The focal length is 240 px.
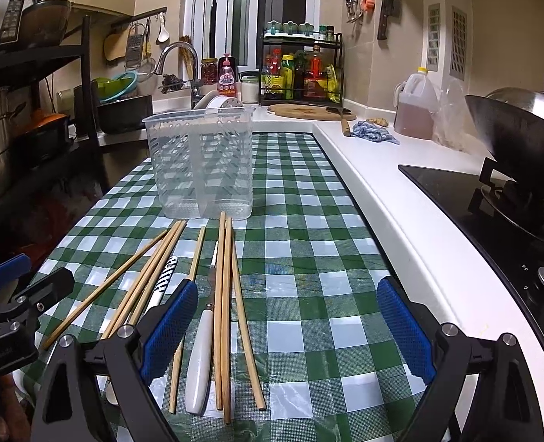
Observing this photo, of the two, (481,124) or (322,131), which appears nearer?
(481,124)

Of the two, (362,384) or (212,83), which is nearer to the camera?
(362,384)

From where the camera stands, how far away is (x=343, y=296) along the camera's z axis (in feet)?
0.748

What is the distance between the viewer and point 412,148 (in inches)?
21.14

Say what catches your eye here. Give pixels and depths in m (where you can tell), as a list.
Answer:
- white-handled fork (201, 357): 0.166 m
- clear plastic utensil holder (203, 165)
- white spoon (164, 282): 0.236 m
- white counter (385, 180): 0.341 m
- oil jug (416, 106): 0.600 m
- green checked tablecloth (307, 235): 0.315 m

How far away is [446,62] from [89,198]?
1471 millimetres

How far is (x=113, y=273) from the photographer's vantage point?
0.240 meters

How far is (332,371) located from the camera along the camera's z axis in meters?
0.163

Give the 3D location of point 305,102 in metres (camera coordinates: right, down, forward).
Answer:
(0.147, -0.545, 1.005)

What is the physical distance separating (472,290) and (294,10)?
148.4 cm

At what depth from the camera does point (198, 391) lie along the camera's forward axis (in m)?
0.142

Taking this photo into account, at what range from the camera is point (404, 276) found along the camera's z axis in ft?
0.688

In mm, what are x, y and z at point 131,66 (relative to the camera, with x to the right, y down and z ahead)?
(-840, -893, 1015)

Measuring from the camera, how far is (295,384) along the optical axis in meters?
0.156

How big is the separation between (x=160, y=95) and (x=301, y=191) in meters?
1.206

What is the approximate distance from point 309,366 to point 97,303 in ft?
0.755

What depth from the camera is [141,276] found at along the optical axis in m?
0.243

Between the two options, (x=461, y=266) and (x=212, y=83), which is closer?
(x=461, y=266)
